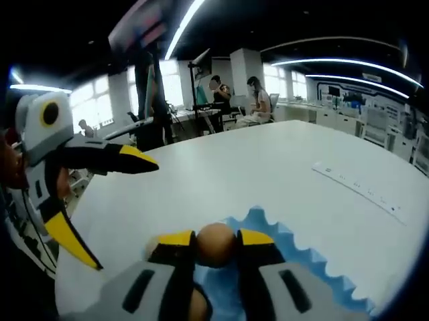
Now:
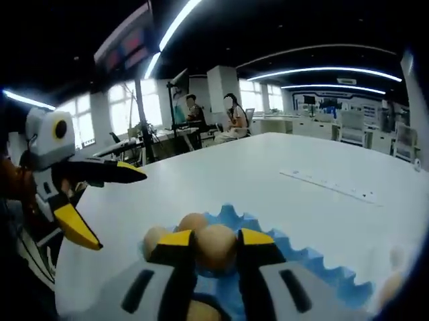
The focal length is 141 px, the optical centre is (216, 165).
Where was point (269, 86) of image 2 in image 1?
[293, 73]
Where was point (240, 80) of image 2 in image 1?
[265, 65]
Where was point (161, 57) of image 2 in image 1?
[182, 37]
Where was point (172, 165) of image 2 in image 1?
[189, 149]
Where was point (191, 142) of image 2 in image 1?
[212, 124]
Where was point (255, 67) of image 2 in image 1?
[280, 53]
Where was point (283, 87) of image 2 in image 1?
[308, 75]
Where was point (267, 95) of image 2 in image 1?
[291, 82]
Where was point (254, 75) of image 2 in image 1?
[278, 60]
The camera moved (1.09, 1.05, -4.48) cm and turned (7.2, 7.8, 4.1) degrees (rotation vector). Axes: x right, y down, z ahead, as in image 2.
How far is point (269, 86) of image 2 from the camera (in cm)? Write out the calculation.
Match in image 1: (293, 73)
Lens distortion: too large to triangulate
Depth: about 526.0 cm
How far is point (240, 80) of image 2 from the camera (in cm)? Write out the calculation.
Match in image 1: (265, 65)
Lens distortion: too large to triangulate
Depth: about 476.6 cm
